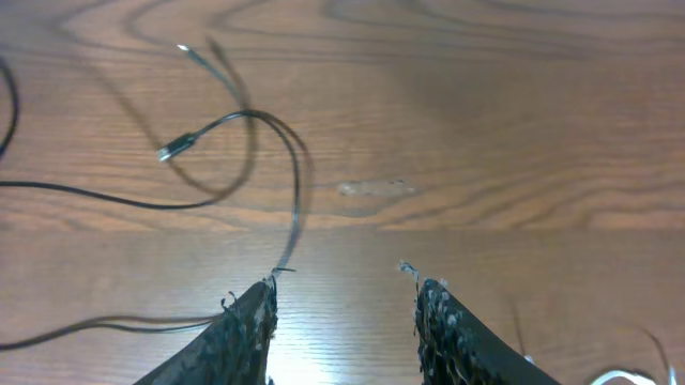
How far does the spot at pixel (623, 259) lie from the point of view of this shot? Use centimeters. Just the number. 36.5
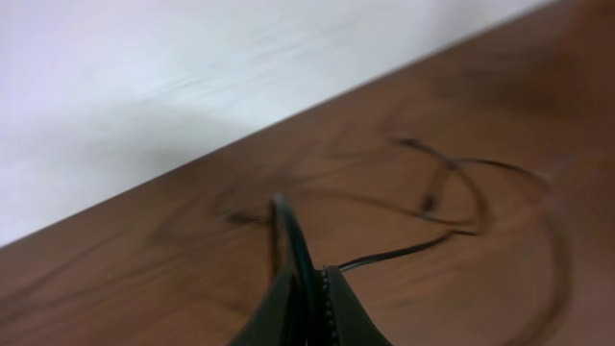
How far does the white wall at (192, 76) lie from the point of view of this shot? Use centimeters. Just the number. 39.7
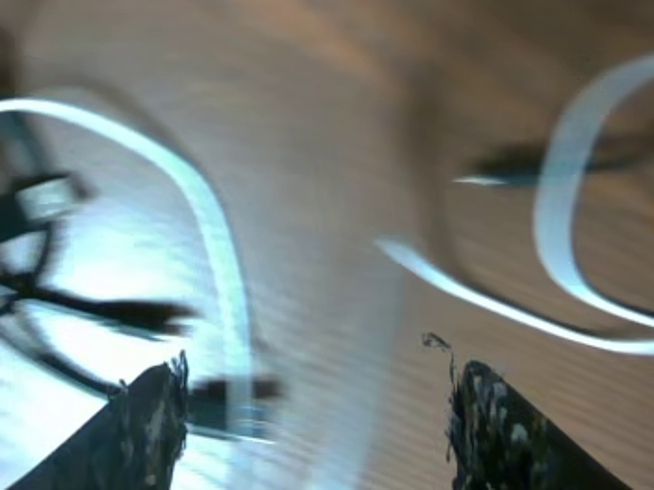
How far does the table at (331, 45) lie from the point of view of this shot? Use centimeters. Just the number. 19.4
